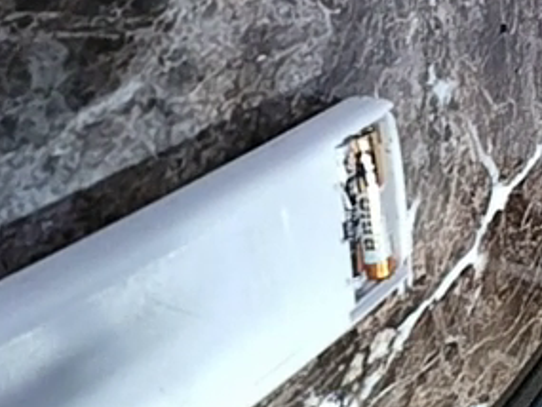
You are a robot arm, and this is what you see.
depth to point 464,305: 25.3 cm
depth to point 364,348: 20.6 cm
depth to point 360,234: 16.3 cm
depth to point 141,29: 12.6 cm
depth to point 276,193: 13.7 cm
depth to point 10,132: 11.1 cm
